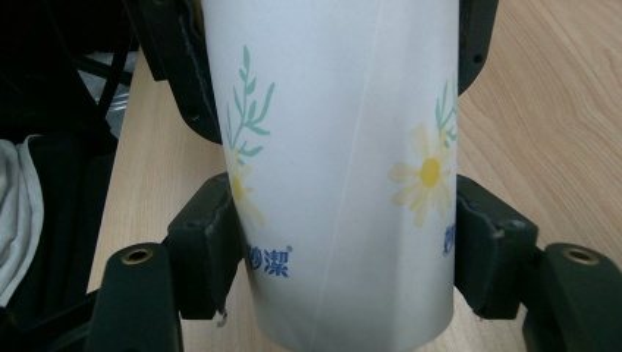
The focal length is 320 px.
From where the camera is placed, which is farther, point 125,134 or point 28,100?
point 28,100

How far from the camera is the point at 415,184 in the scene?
0.189 ft

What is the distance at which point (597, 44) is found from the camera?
219 mm

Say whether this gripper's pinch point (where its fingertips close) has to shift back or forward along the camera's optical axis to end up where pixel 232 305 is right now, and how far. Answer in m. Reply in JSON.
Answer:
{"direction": "forward", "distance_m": 0.052}

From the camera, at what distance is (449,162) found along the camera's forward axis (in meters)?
0.062

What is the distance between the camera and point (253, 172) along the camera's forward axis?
6.3cm

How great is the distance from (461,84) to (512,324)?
0.378ft

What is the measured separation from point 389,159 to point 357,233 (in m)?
0.015

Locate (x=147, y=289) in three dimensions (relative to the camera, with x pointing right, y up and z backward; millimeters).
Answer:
(-28, -20, -55)

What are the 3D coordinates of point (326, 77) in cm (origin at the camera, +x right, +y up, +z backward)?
(0.3, 1.6, -5.0)

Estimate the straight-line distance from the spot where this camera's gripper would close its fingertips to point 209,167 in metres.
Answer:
0.127

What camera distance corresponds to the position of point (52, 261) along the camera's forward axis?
0.205 meters

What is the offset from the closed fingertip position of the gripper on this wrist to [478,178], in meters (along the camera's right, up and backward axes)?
(0.087, 0.005, -0.068)

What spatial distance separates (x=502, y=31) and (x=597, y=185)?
13.5 centimetres

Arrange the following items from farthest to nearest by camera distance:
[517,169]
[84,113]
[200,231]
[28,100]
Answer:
1. [84,113]
2. [28,100]
3. [517,169]
4. [200,231]

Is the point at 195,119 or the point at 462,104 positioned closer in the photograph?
the point at 195,119

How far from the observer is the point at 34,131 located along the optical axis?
0.278 metres

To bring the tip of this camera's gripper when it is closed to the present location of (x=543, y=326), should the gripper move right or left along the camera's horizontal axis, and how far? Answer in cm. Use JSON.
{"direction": "right", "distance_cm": 3.5}

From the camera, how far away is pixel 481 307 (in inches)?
2.73

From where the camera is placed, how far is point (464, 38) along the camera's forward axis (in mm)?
89

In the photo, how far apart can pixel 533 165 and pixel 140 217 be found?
0.781 feet

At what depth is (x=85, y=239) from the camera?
23.3 cm

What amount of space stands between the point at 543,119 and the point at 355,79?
0.653ft

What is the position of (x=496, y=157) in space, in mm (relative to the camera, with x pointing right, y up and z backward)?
(109, 11, -186)

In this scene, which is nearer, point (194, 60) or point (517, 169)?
point (194, 60)

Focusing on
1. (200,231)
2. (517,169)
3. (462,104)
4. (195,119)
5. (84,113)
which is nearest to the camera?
(200,231)

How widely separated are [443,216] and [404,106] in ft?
0.083
